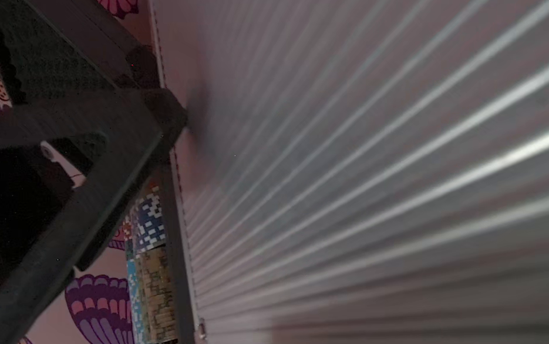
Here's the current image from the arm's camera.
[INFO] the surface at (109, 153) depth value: 12.4 centimetres
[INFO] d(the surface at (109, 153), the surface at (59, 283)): 4.1 centimetres
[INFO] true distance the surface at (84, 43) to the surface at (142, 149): 26.8 centimetres
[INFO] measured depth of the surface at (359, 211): 6.3 centimetres
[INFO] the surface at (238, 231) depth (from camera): 12.2 centimetres
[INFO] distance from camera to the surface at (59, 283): 13.0 centimetres
